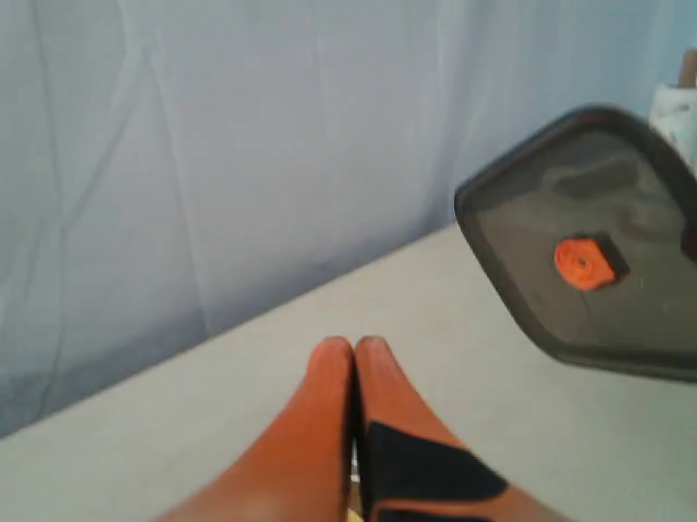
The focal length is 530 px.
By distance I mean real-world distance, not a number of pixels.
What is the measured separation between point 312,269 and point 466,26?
516 mm

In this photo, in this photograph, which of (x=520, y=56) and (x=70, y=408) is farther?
(x=520, y=56)

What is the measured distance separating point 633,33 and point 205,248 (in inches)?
48.40

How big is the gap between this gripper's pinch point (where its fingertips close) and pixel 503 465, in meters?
0.474

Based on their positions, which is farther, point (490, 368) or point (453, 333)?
point (453, 333)

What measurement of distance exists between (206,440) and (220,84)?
433 millimetres

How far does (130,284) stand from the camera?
699 millimetres

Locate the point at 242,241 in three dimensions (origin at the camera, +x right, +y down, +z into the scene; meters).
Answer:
(-0.156, 0.008, 0.795)

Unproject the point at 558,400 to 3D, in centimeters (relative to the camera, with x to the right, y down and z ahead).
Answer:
(23.7, 18.5, 60.8)

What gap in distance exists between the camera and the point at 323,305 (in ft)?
2.720

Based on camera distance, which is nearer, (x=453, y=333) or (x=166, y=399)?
(x=166, y=399)

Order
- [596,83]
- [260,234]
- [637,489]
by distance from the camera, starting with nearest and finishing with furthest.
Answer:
[637,489], [260,234], [596,83]

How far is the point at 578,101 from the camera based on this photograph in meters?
1.336

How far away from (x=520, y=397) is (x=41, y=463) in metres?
0.515

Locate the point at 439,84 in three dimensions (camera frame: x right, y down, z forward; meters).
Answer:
(0.167, -0.276, 0.974)

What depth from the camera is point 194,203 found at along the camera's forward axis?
72.4 centimetres

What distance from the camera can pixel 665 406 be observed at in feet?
1.936

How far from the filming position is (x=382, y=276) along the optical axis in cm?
90.7

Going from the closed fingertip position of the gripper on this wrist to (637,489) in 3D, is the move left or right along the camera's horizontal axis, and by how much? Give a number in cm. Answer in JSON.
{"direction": "right", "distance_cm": 26.3}

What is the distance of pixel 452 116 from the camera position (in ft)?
3.373

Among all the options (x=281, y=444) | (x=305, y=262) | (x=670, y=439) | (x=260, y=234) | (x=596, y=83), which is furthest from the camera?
(x=596, y=83)

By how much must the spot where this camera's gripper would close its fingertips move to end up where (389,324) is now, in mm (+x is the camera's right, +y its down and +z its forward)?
(58, 94, 645)

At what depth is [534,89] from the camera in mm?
1188

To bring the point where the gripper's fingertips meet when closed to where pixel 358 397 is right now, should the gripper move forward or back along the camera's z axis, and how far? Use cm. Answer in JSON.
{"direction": "back", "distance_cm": 2.3}

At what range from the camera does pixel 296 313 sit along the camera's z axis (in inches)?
31.89

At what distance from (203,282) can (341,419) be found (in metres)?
0.720

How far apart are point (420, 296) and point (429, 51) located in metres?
0.425
